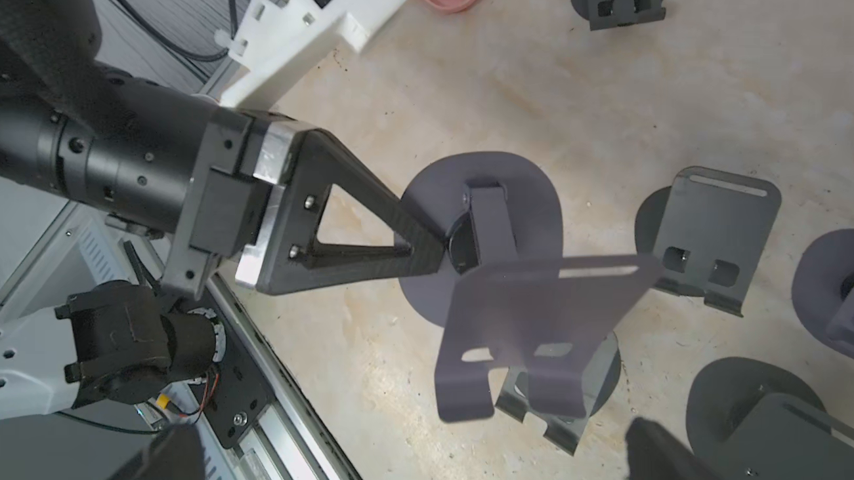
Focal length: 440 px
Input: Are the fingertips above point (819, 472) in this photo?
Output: yes
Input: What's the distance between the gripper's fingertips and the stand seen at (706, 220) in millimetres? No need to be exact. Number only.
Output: 272
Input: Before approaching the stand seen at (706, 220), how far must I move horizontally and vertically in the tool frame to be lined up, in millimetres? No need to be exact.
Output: 188 to the right / 62 down
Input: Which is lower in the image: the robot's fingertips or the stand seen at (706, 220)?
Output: the robot's fingertips
